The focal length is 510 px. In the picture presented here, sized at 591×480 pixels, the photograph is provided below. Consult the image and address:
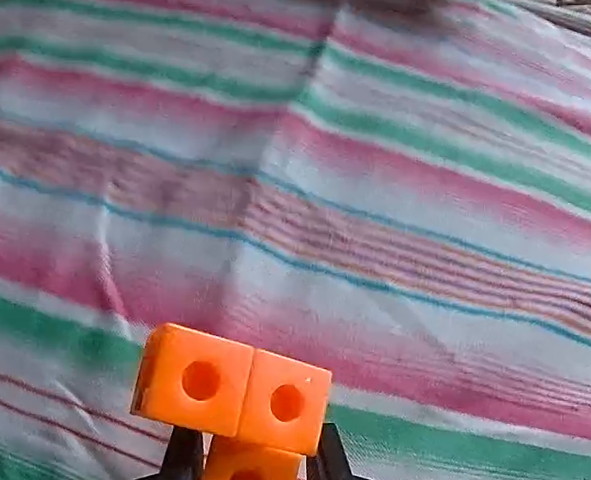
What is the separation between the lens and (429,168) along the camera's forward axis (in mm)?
215

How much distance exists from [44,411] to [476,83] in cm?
26.0

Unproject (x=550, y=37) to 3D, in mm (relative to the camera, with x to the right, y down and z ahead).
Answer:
(194, -158, 329)

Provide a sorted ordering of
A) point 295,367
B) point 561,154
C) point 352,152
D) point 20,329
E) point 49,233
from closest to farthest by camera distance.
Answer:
point 295,367 → point 20,329 → point 49,233 → point 352,152 → point 561,154

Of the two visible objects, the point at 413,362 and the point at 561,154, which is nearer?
the point at 413,362

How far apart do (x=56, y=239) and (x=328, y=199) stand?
101mm

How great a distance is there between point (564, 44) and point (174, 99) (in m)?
0.297

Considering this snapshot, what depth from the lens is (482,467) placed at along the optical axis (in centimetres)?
14.2

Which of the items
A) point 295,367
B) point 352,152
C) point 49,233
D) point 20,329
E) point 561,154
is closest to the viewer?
point 295,367

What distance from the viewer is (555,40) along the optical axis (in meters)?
0.329

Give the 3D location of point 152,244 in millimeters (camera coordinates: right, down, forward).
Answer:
(-49, 1, 169)

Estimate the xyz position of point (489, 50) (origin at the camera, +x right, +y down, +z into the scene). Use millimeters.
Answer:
(123, -122, 290)

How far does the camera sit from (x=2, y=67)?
0.215 metres

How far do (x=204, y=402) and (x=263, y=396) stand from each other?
0.013 meters

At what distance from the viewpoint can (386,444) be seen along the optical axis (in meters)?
0.142

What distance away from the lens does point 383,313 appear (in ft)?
0.554

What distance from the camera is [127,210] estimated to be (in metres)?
0.176

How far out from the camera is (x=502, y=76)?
0.275 m

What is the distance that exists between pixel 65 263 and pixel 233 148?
0.266 feet

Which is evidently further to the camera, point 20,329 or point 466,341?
point 466,341

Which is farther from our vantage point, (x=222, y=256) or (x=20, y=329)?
(x=222, y=256)

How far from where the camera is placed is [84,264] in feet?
0.524

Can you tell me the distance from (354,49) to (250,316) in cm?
16.9
